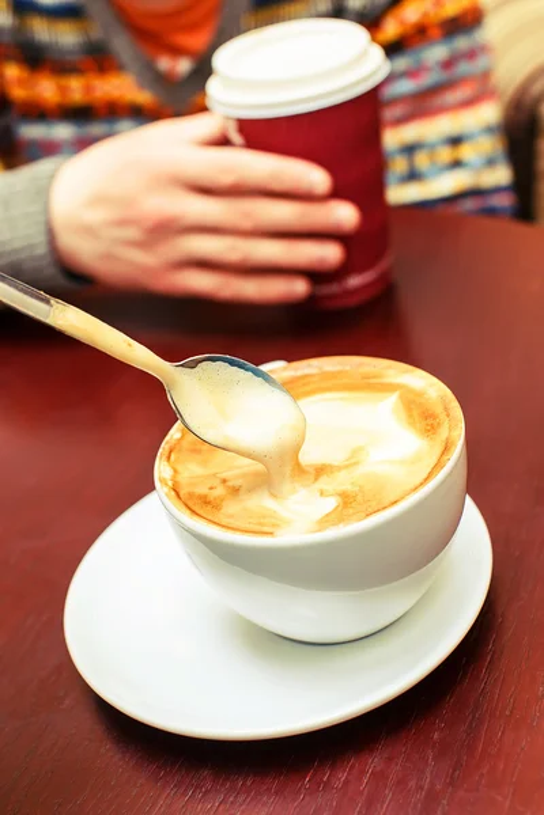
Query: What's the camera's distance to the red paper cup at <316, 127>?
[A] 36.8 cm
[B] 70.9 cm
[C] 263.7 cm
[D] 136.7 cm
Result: [B] 70.9 cm
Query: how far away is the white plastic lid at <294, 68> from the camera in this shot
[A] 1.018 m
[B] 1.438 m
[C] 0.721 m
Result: [C] 0.721 m
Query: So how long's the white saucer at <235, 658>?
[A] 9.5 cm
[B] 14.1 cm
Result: [B] 14.1 cm
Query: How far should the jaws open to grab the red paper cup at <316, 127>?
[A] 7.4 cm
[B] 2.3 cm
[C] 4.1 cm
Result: [A] 7.4 cm
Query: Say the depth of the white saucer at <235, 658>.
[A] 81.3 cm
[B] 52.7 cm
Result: [B] 52.7 cm
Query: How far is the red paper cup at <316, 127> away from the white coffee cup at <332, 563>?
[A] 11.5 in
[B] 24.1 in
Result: [A] 11.5 in
